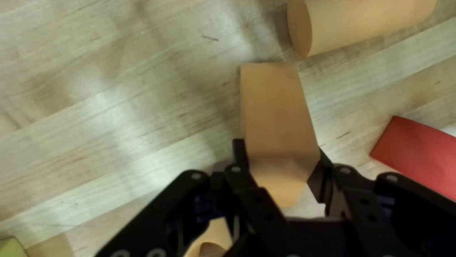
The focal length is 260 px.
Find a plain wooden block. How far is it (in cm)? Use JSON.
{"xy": [278, 129], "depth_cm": 13.9}
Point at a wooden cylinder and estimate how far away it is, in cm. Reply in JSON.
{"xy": [330, 23], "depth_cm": 14.2}
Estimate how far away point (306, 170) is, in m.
0.140
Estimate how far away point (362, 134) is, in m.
0.200
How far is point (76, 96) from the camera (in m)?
0.173
